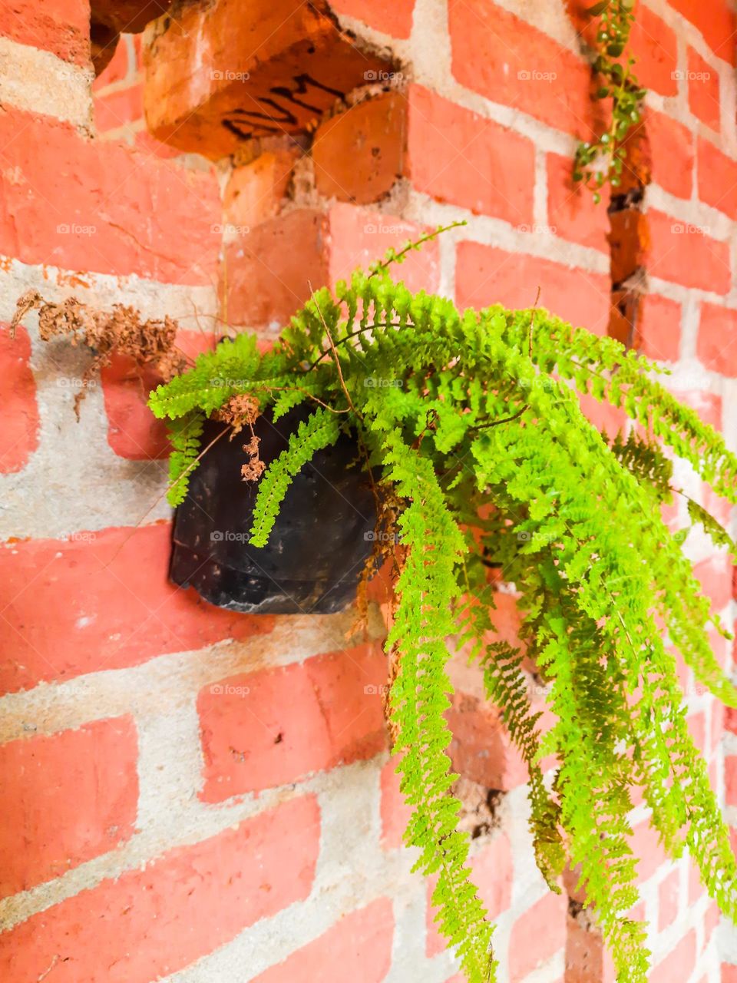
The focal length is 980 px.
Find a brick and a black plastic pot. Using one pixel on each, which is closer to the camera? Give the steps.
Brick: at (315, 259), depth ≈ 71.2 cm
Black plastic pot: at (295, 537), depth ≈ 57.4 cm
Compare the depths: 57.4 < 71.2
Answer: black plastic pot
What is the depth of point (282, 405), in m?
0.560
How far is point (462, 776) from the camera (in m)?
0.861
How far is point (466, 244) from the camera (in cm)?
78.8
